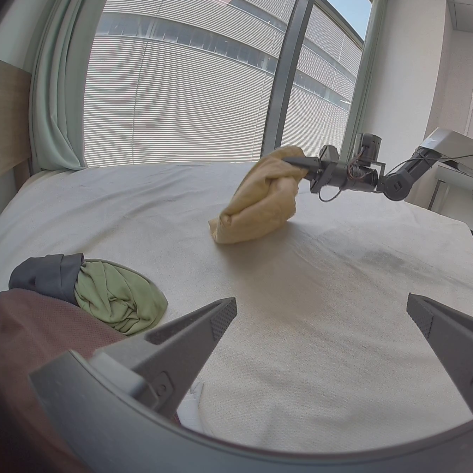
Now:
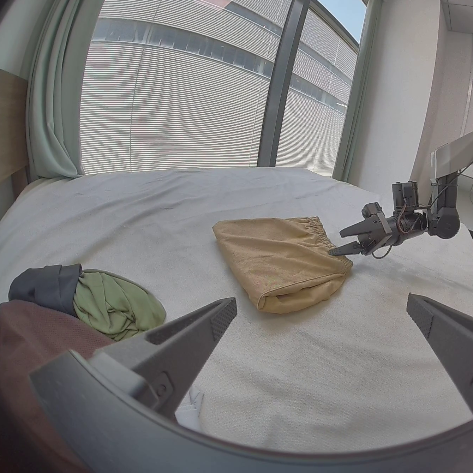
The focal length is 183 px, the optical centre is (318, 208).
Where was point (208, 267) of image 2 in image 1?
[210, 258]
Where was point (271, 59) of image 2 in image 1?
[275, 55]
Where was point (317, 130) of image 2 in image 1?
[320, 127]
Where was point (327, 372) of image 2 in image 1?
[327, 364]
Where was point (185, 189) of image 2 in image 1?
[188, 182]
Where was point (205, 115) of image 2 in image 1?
[209, 110]
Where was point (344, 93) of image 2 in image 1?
[348, 90]
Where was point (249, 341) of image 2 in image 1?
[250, 332]
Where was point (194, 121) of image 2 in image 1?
[197, 116]
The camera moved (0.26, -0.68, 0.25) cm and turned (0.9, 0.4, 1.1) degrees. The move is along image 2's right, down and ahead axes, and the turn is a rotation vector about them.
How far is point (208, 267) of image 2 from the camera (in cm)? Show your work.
Match in image 1: (210, 258)
Lens distortion: too large to triangulate
Depth ≈ 29.2 cm
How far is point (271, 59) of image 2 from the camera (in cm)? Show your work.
Match in image 1: (275, 55)
Lens distortion: too large to triangulate
Depth ≈ 121.2 cm
